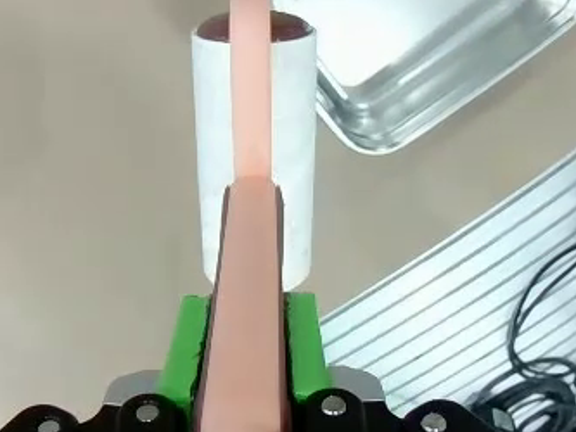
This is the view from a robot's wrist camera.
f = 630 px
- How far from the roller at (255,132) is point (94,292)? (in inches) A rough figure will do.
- 13 inches
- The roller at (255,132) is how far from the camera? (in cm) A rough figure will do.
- 19 centimetres
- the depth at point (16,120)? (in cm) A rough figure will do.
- 40 centimetres
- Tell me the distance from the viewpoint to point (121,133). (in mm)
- 412 millimetres
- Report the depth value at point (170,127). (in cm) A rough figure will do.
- 41 centimetres
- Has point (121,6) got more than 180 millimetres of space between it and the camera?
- yes
